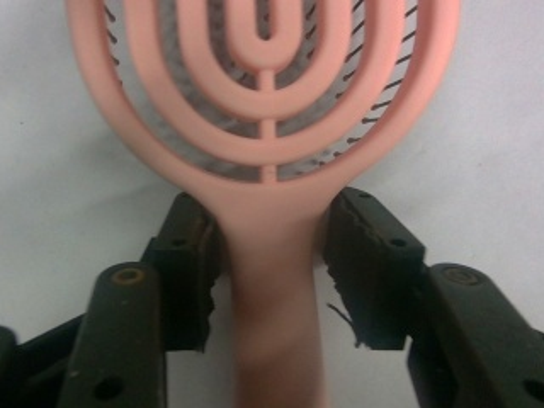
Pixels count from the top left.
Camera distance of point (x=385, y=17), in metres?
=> About 0.078 metres from the camera.
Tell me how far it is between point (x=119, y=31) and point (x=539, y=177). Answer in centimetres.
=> My estimate is 12.3 centimetres.
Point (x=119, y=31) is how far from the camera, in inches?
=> I'd estimate 3.7 inches.
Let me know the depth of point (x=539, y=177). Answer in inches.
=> It's roughly 4.4 inches from the lens.
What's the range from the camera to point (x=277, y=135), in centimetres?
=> I'd say 9.1 centimetres.
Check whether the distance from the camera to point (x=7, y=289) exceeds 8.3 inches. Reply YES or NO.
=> NO
